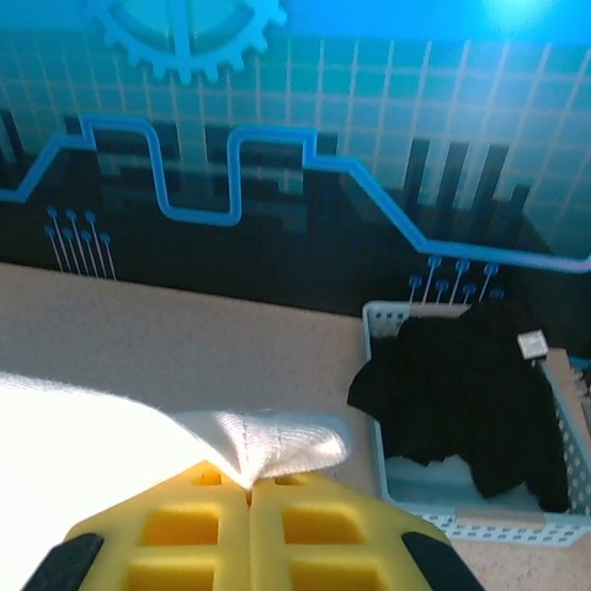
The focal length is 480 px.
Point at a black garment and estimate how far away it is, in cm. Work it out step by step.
Location: (474, 394)
Edge pixels: (383, 433), (554, 400)
Size in the image = sqrt((554 - 383)^2 + (433 - 400)^2) = 174 px
Physical size ≈ 20.1 cm
Depth = focal length * physical size / size in the image = 480 * 20.1 / 174 = 55.4 cm
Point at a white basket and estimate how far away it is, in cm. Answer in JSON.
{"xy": [488, 531], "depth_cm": 48.2}
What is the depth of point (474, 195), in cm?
58.7
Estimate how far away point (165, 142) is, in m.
0.662
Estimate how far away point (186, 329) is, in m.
0.758
